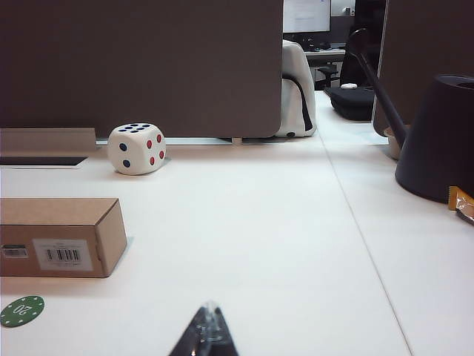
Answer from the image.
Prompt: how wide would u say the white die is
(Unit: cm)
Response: 10.6 centimetres

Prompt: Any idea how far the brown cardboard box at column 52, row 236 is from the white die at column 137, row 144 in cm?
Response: 27.8 centimetres

